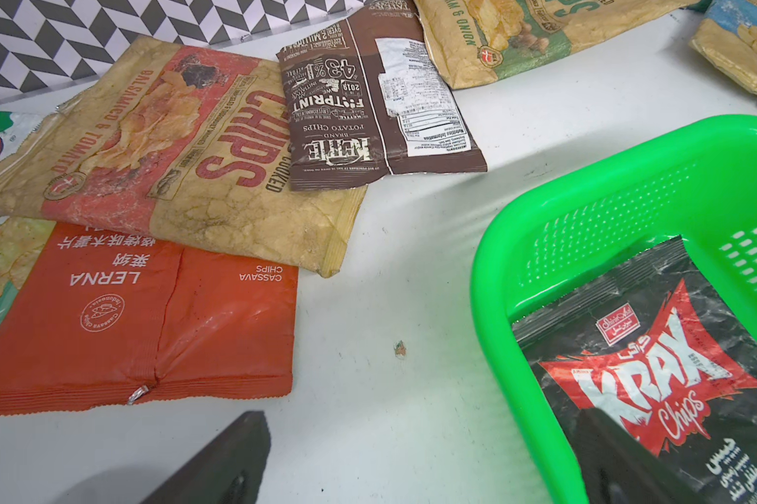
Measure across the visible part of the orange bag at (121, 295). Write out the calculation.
True size ≈ 11.5 cm
Endpoints: (120, 234), (124, 403)
Size in the image = √((124 - 120)² + (403 - 234)²) = 169 px
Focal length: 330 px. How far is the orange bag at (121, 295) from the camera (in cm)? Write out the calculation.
Distance = focal length × true size / size in the image = 330 × 11.5 / 169 = 22.5 cm
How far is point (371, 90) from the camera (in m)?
0.303
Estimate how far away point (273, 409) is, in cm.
22.5
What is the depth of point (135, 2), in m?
0.334
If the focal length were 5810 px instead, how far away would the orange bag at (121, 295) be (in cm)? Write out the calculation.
Distance = focal length × true size / size in the image = 5810 × 11.5 / 169 = 395.4 cm
